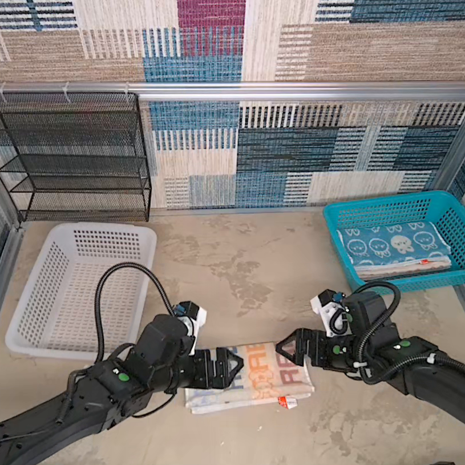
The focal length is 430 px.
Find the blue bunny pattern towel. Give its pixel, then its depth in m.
(400, 247), 1.099 m
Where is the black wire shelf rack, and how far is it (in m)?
(60, 156), 1.119 m
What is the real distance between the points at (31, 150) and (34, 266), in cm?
31.7
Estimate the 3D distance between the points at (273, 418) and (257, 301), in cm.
27.7
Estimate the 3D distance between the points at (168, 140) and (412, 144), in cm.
62.5
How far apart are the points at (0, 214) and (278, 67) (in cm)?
82.7
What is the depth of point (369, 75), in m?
0.963
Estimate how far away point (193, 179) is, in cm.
118.3
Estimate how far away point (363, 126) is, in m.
1.075
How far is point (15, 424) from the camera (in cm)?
48.7
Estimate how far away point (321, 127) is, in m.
1.071
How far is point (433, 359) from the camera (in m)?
0.588
